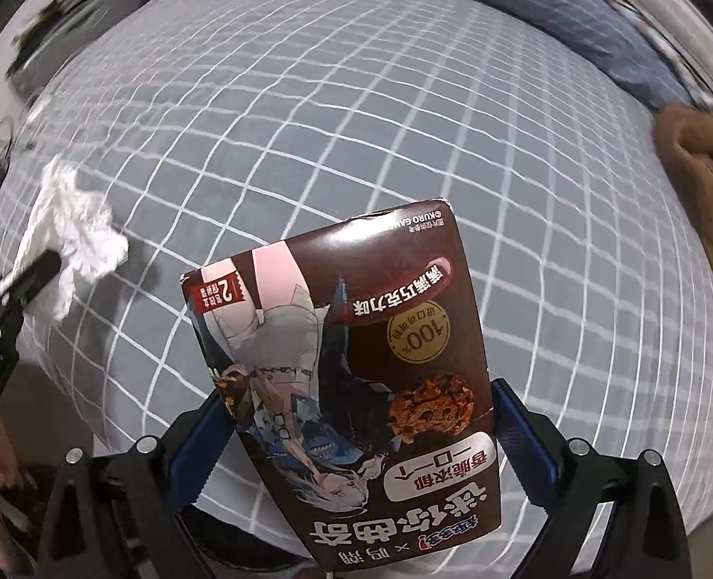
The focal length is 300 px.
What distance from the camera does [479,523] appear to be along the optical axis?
0.093 m

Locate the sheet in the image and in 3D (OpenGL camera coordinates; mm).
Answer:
(359,126), at (2, 142, -237)

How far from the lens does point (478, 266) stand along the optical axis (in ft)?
0.676

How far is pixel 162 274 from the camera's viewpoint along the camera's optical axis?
0.194 meters

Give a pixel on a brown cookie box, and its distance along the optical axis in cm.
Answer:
[359, 372], 8.9 cm

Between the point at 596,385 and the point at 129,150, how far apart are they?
0.493 m

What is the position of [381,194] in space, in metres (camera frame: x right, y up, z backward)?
(0.018, 0.071, -0.218)

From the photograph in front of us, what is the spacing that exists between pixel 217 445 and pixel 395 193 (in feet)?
0.650

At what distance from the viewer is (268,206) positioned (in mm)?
212

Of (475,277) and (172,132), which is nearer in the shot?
(475,277)

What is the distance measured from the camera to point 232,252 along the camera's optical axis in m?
0.202

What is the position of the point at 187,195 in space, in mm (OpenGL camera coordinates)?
(-139, 78, -214)

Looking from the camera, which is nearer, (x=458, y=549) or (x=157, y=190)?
(x=458, y=549)

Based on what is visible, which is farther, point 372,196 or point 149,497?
point 372,196

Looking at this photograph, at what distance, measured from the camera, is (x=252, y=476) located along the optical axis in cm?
15.6

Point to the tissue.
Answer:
(79, 230)

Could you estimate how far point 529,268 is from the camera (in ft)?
0.685

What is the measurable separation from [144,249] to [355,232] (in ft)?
0.669

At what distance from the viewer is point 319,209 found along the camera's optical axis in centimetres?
21.3

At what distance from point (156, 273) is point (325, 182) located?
14.7 centimetres
